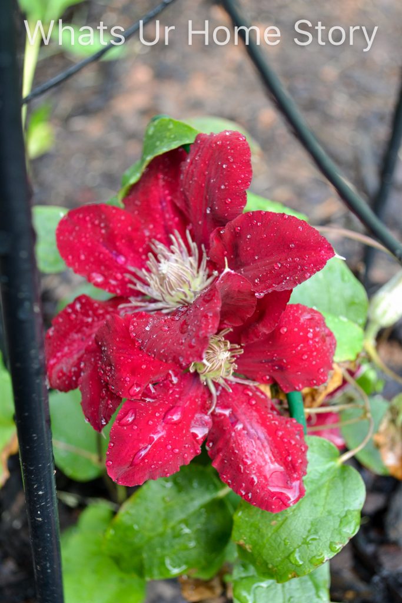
Query: I'm curious how wide the flower stamen at (171, 276) is. (Unit: m)
Result: roughly 0.04 m
Query: From this photo, how wide is the red flower petal at (257, 449) in m?
Result: roughly 0.04 m
Query: How broad is the green leaf at (304, 519) in m?
Result: roughly 0.06 m
Query: How long do you think the red flower petal at (257, 449) is in m?
Result: roughly 0.05 m
